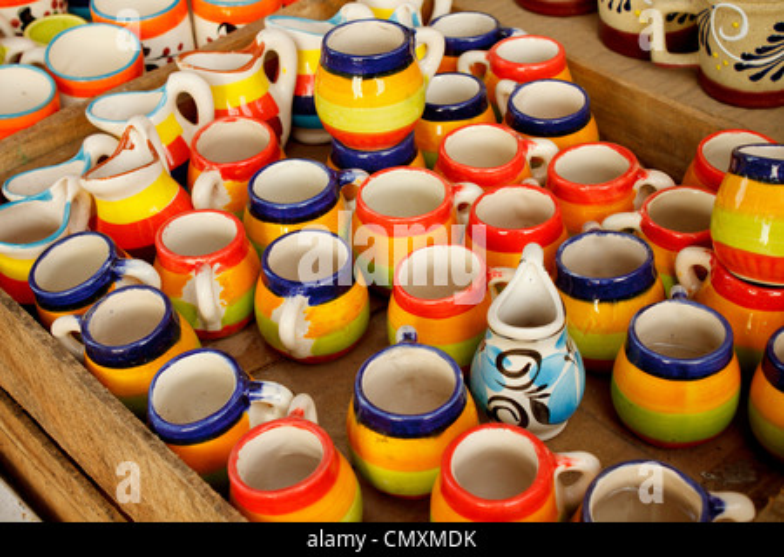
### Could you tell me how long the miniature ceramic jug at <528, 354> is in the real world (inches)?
My estimate is 2.8 inches.

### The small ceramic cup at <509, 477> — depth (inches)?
Maybe 21.0 inches.

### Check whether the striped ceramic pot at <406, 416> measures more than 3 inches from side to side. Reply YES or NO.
NO.

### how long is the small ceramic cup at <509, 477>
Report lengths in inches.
I'd say 2.3 inches.

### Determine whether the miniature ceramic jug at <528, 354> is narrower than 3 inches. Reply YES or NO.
YES.

